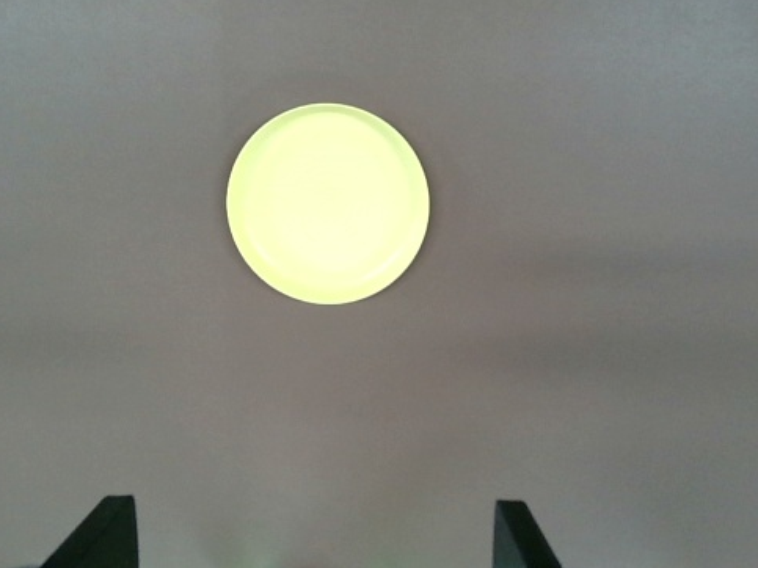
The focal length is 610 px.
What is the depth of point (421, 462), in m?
0.655
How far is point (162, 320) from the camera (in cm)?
60.3
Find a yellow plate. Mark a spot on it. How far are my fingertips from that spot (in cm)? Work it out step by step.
Where the fingertips would meet: at (321, 515), depth ≈ 16.4 cm
Yellow plate: at (328, 206), depth ≈ 56.6 cm
Ahead = object depth − fingertip depth = 56.6 − 16.4 = 40.2 cm
Right of the fingertips ≈ -2.0 cm
Down from the fingertips ≈ -14.2 cm
Straight-line distance = √(ahead² + right² + down²) = √(40.2² + (-2.0)² + (-14.2)²) = 42.7 cm
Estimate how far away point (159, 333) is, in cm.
60.7
